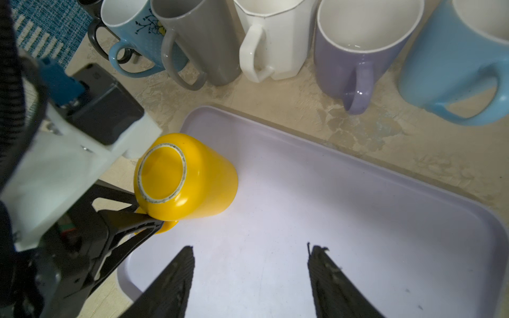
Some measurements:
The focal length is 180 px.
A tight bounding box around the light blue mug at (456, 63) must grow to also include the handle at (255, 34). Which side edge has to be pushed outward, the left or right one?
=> left
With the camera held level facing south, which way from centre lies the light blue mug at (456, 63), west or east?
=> west
